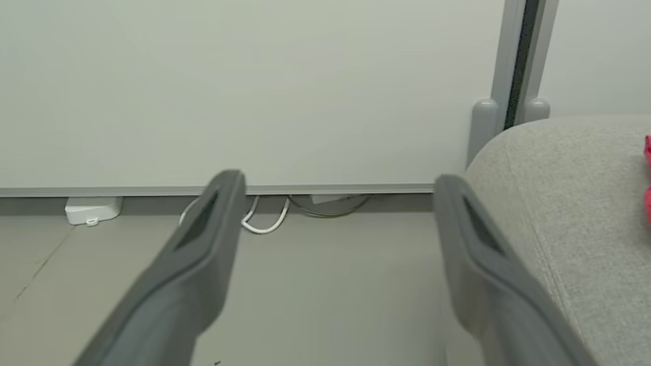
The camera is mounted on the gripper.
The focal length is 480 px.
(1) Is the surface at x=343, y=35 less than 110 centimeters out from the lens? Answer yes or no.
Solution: yes
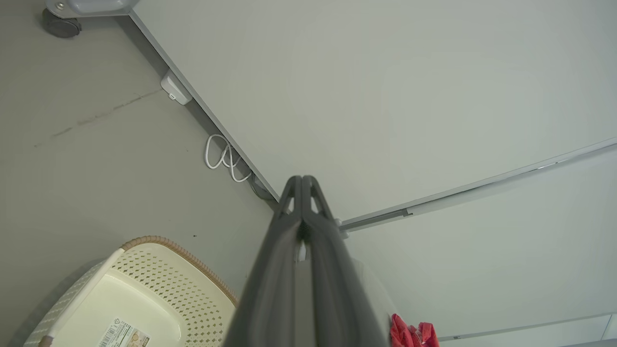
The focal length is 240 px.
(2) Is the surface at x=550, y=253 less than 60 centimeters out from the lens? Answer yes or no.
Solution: no
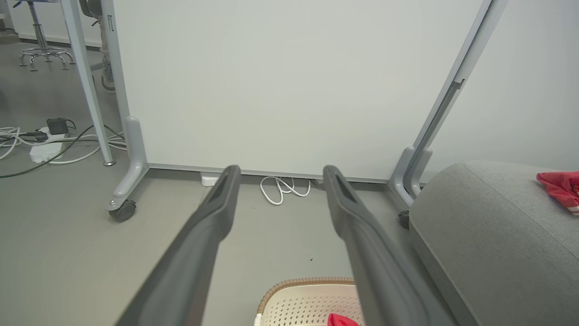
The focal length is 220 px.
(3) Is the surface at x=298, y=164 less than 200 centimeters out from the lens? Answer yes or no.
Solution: yes
